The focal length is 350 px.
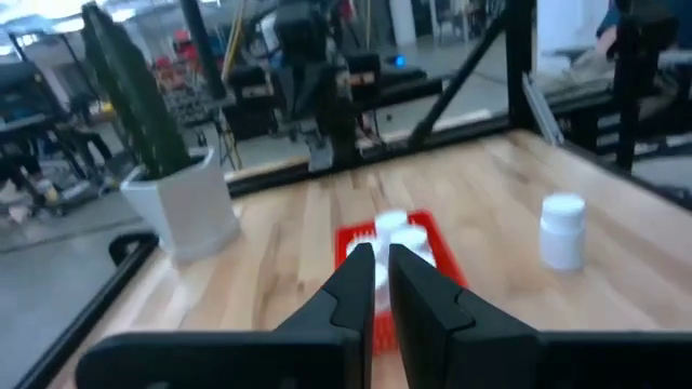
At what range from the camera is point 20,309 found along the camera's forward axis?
2.109 m

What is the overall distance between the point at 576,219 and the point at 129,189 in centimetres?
55.6

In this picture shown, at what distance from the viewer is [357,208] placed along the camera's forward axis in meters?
0.574

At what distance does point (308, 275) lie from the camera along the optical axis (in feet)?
1.474

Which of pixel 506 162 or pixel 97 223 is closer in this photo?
pixel 506 162

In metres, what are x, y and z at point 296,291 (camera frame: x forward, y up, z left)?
(0.426, -0.115, 0.064)

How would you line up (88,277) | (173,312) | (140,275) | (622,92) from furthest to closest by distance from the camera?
1. (88,277)
2. (622,92)
3. (140,275)
4. (173,312)

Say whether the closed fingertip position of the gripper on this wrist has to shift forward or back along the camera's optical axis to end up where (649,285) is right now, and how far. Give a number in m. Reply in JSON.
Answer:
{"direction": "forward", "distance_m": 0.195}

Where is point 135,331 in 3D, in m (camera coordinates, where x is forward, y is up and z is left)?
(0.425, -0.165, 0.262)

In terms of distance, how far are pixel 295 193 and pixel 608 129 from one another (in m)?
0.633

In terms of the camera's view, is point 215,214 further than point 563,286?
Yes

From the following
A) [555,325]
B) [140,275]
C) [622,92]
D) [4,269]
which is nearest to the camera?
[555,325]

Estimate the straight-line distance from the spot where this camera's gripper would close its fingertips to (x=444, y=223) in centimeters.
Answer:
38.9

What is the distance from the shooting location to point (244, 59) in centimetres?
43.3

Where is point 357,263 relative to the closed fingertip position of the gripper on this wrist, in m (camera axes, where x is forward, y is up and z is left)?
(-0.020, 0.002, 0.008)

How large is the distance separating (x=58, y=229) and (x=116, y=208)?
482 millimetres

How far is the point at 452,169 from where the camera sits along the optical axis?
0.618 meters

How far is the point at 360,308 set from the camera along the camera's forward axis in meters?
0.066

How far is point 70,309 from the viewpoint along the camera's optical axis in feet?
6.500

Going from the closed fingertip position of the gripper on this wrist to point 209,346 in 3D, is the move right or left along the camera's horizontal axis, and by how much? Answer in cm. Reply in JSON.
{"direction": "left", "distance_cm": 2.4}

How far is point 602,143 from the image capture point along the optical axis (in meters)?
0.704

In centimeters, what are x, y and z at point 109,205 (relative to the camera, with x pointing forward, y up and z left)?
(338.3, -8.6, 233.3)

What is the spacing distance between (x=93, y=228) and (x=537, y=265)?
3.545 metres

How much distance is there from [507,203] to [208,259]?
1.467ft

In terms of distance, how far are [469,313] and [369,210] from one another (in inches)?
19.48

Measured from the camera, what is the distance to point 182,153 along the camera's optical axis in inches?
20.87

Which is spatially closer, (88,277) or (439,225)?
(439,225)
